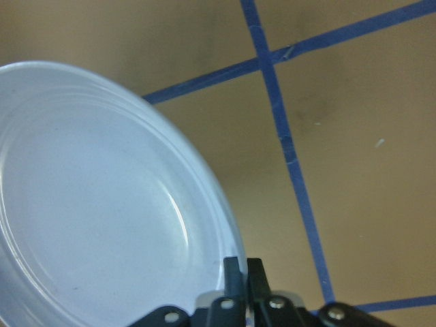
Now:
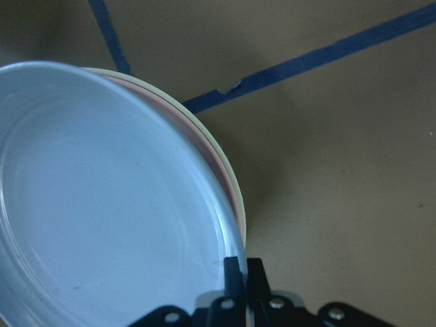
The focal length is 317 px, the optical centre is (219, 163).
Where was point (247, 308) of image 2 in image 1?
on the gripper
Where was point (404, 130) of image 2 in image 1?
hidden
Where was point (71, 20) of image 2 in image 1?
out of view
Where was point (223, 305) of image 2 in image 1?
on the gripper
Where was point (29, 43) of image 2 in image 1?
out of view
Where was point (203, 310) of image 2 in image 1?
on the gripper
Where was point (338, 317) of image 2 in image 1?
on the gripper
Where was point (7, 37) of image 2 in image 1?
out of view
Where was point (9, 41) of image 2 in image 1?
out of view
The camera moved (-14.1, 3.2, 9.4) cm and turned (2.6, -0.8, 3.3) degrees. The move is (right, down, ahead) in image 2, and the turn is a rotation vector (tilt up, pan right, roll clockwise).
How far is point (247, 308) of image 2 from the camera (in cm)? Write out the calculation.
Match in image 1: it moves with the camera, so can't triangulate
Estimated depth: about 12.5 cm
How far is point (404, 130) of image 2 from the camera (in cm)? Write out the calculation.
Match in image 1: hidden, so can't triangulate
Estimated depth: about 19.1 cm
